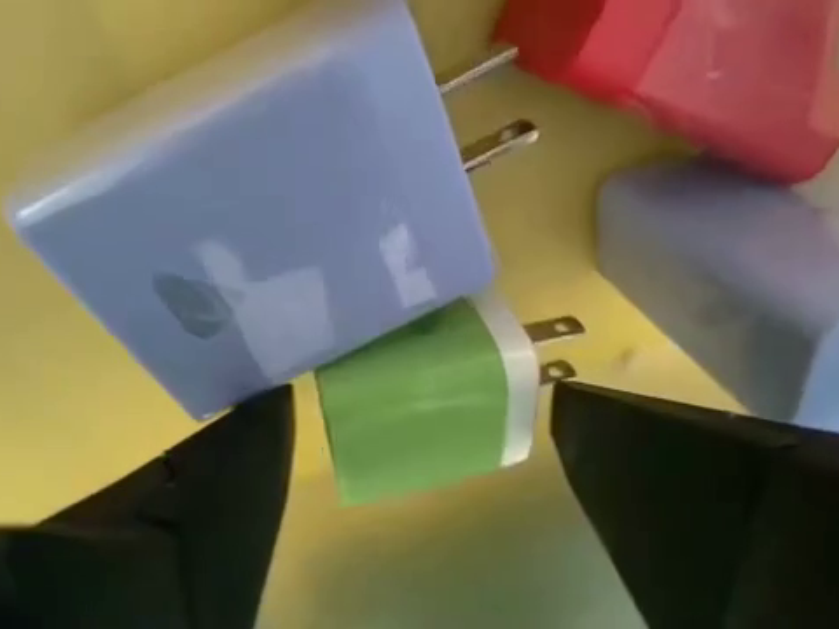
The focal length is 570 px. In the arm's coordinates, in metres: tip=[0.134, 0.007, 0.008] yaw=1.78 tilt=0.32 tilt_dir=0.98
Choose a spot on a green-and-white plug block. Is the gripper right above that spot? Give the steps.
Green-and-white plug block: at (432, 393)
Where the gripper would land: (430, 407)
Gap right in the picture ≈ -0.003 m
Gap up in the picture ≈ 0.011 m
Picture right, in the arm's axes = (cos(yaw), sin(yaw)) = (cos(1.78), sin(1.78)) = (-0.208, 0.978)
Picture up, in the arm's axes = (-sin(yaw), cos(yaw)) = (-0.978, -0.208)
Move = gap right × picture right + gap up × picture up = -0.003 × (-0.208, 0.978) + 0.011 × (-0.978, -0.208) = (-0.010, -0.005) m
Target = tip + move = (0.134, 0.007) + (-0.010, -0.005) = (0.124, 0.002) m
Length of the move = √((-0.010)² + (-0.005)²) = 0.011 m
Lined up (within 0.02 m)? 0.011 < 0.02, so yes
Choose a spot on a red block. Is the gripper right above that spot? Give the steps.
Red block: at (757, 76)
Where the gripper would land: (430, 407)
Gap right in the picture ≈ 0.043 m
Gap up in the picture ≈ 0.059 m
Picture right, in the arm's axes = (cos(yaw), sin(yaw)) = (cos(1.78), sin(1.78)) = (-0.208, 0.978)
Picture up, in the arm's axes = (-sin(yaw), cos(yaw)) = (-0.978, -0.208)
Move = gap right × picture right + gap up × picture up = 0.043 × (-0.208, 0.978) + 0.059 × (-0.978, -0.208) = (-0.067, 0.030) m
Target = tip + move = (0.134, 0.007) + (-0.067, 0.030) = (0.067, 0.037) m
Length of the move = √((-0.067)² + 0.030²) = 0.073 m
Lined up (within 0.02 m)? 0.073 ≥ 0.02, so no
